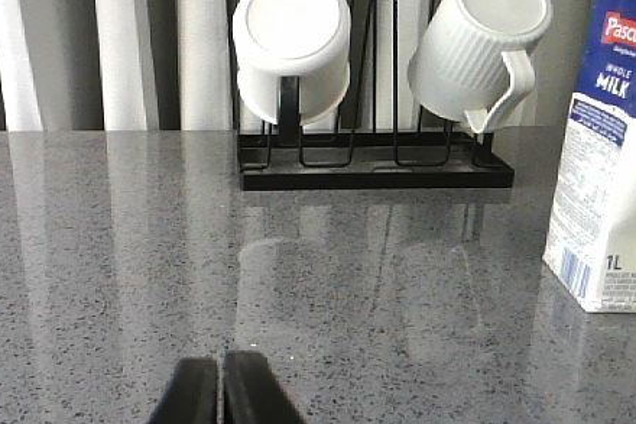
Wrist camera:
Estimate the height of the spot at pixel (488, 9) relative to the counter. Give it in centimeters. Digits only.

14.2

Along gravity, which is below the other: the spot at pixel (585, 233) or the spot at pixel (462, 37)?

spot at pixel (585, 233)

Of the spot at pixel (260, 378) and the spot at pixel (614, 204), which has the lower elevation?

spot at pixel (614, 204)

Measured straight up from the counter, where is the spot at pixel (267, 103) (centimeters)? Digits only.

7.3

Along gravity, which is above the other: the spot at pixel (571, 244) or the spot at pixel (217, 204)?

spot at pixel (571, 244)

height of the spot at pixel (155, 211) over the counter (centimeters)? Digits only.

0.0

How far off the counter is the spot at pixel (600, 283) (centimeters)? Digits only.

2.0

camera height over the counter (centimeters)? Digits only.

19.3

